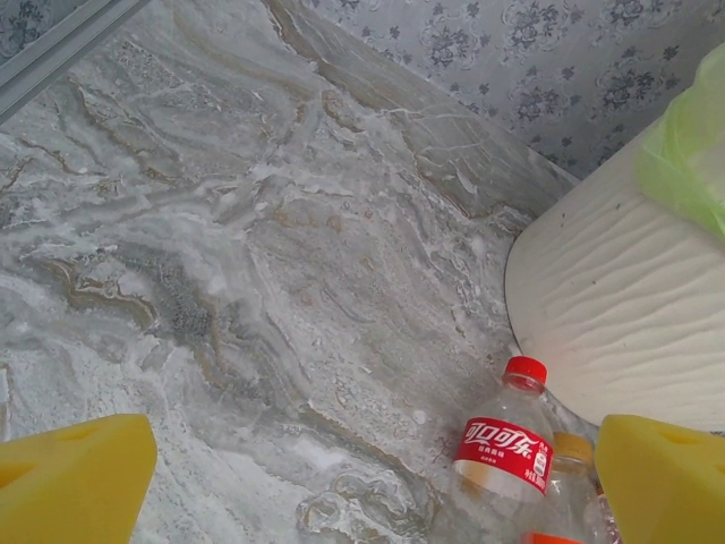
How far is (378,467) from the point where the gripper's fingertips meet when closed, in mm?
236

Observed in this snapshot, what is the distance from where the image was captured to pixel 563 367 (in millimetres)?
354

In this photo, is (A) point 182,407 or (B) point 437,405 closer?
(A) point 182,407

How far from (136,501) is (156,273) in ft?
0.789

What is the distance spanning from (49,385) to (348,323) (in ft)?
0.631

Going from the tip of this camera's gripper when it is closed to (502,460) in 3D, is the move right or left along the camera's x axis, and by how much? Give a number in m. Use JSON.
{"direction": "right", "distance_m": 0.084}

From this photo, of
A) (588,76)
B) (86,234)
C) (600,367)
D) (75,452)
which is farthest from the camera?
(588,76)

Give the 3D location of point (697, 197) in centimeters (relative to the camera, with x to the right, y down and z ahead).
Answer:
(17.1, -3.9, 22.9)

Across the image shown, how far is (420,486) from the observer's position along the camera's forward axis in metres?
0.312

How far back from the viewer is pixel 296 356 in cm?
31.6

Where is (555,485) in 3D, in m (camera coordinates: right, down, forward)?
(0.141, 0.160, 0.330)

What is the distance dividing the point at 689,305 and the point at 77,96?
43.7 centimetres

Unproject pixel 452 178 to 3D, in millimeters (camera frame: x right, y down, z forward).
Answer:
(84, -94, 442)

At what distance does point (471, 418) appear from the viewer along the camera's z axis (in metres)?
0.315

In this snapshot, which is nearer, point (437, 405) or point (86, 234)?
point (86, 234)

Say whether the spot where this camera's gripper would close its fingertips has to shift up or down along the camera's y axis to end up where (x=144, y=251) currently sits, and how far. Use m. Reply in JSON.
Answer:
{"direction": "up", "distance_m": 0.050}

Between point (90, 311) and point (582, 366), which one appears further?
point (582, 366)

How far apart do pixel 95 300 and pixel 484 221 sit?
334 mm

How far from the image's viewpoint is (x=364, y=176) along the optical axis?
15.84 inches

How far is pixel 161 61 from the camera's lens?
37.0 centimetres

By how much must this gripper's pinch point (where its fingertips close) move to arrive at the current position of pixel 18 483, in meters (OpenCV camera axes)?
(-0.051, -0.005, -0.030)

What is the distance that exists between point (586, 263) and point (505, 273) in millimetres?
104

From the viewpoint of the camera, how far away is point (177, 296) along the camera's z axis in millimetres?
302

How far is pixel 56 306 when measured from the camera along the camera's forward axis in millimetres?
273

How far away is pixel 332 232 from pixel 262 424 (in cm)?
15.8

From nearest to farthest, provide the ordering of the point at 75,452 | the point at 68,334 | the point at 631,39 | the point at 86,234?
the point at 75,452 → the point at 68,334 → the point at 86,234 → the point at 631,39

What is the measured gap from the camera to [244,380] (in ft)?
0.974
